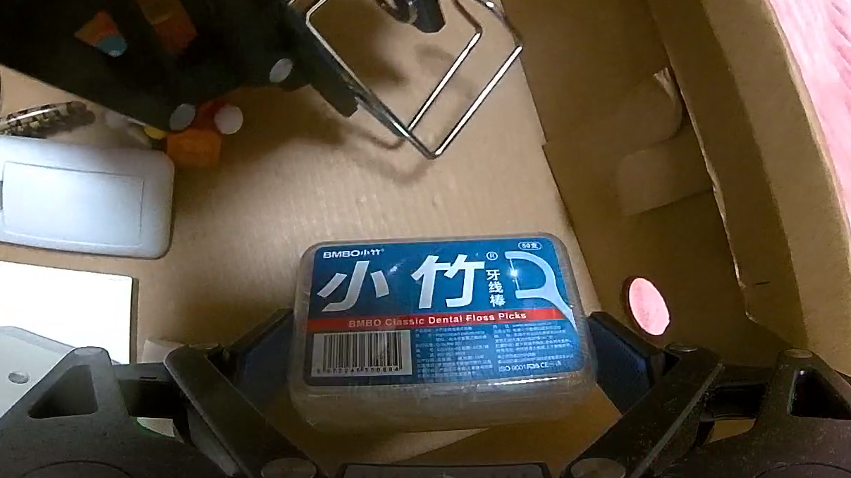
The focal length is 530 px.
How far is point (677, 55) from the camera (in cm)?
12.9
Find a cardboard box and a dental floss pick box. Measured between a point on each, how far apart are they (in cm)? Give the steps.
Cardboard box: pixel (713, 2), depth ≈ 11.4 cm
Dental floss pick box: pixel (441, 312), depth ≈ 11.4 cm
Offset across the image ≈ 10.0 cm
Depth offset = 11.4 - 11.4 = 0.0 cm
Distance = √(offset across the image² + depth offset²) = √(10.0² + 0.0²) = 10.0 cm
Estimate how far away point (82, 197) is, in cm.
14.9
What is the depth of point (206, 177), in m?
0.172
